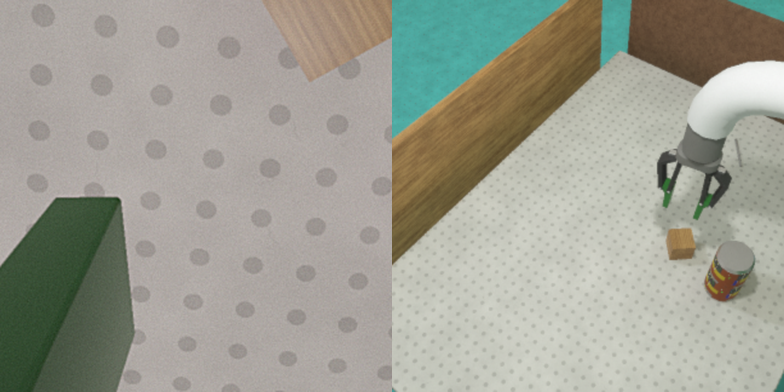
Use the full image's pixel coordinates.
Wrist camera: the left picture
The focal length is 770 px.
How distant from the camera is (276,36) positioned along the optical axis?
26.3cm

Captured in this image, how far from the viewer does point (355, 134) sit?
275 millimetres

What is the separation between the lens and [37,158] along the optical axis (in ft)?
0.966

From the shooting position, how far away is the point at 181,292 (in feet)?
1.027
